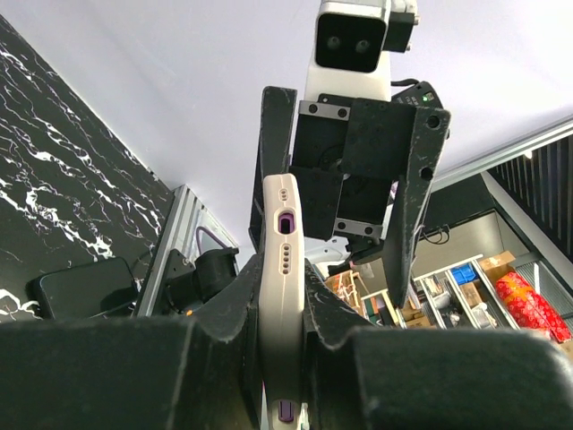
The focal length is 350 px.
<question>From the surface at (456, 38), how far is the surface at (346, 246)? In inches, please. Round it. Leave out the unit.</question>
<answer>18</answer>
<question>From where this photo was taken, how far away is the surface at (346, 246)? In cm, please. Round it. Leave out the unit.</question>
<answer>58</answer>
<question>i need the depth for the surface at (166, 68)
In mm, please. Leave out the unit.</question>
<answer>673</answer>
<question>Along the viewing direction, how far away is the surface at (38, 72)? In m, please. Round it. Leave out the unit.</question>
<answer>0.57</answer>
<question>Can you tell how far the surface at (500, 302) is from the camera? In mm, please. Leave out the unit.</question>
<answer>3518</answer>
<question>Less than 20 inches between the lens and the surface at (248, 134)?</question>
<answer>nope</answer>
